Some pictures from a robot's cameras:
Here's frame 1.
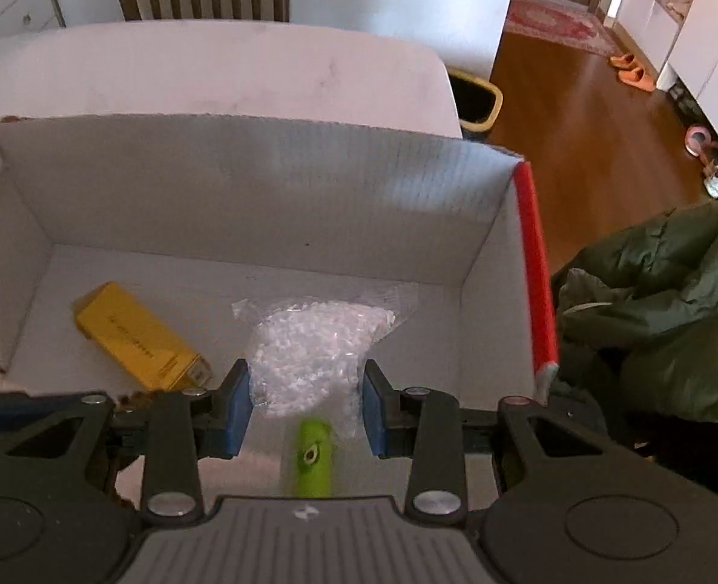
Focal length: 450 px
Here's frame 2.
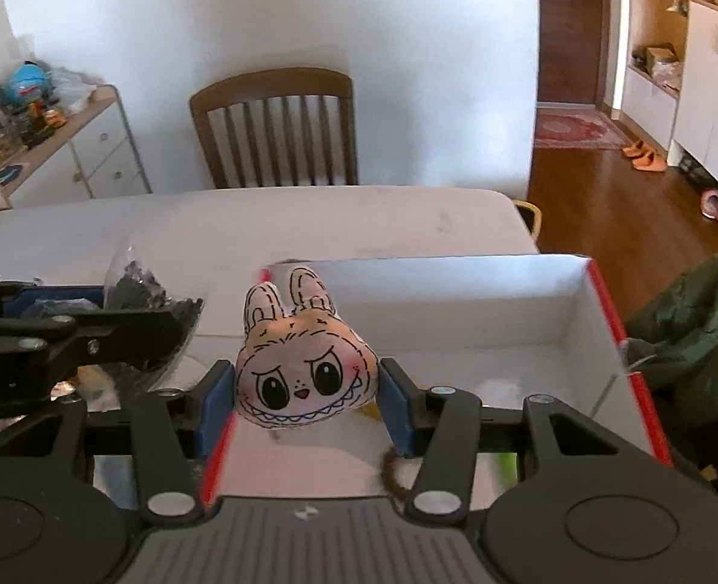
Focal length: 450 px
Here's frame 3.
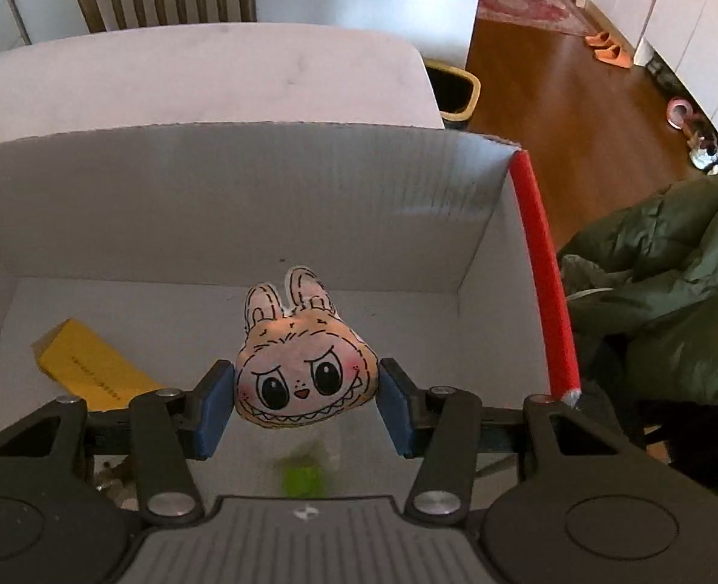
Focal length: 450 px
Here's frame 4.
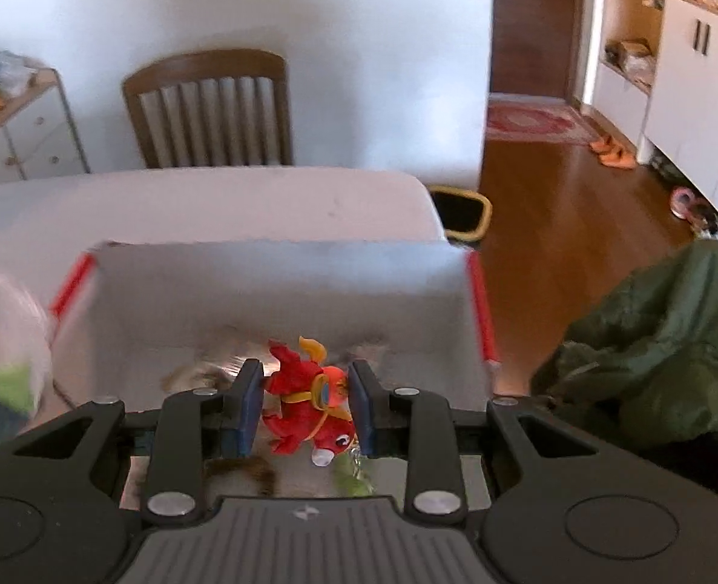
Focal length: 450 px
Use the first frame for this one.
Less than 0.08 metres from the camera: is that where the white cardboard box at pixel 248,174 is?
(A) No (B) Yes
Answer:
(A)
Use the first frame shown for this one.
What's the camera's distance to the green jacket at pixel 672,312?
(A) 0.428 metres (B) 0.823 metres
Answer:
(A)
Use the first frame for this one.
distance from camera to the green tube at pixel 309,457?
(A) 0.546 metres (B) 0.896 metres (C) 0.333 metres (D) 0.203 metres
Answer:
(D)
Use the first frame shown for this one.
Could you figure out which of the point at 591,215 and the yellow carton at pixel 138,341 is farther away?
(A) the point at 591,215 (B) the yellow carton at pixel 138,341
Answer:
(A)
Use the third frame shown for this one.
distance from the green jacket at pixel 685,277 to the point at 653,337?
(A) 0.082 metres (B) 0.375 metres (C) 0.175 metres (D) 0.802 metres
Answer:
(A)
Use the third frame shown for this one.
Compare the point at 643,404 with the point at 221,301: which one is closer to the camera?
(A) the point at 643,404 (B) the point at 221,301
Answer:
(B)
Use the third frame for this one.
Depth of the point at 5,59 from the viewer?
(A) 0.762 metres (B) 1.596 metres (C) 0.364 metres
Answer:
(C)
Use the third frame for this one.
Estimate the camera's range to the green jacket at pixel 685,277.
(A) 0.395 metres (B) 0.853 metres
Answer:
(A)
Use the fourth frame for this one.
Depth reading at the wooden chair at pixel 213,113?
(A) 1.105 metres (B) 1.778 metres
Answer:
(A)
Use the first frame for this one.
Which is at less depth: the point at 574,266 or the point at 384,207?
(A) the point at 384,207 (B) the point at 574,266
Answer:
(A)
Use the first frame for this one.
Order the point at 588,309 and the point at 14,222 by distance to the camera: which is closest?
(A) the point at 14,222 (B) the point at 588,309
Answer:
(A)
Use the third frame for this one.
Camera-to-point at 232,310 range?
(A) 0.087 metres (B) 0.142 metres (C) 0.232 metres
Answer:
(C)
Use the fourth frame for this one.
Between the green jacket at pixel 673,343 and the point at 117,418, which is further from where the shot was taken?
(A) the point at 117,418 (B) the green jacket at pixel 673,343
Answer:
(B)
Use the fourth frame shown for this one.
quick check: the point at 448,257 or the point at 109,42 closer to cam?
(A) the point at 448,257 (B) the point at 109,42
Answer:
(A)
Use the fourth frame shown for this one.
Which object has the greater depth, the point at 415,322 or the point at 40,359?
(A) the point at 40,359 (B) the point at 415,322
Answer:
(B)
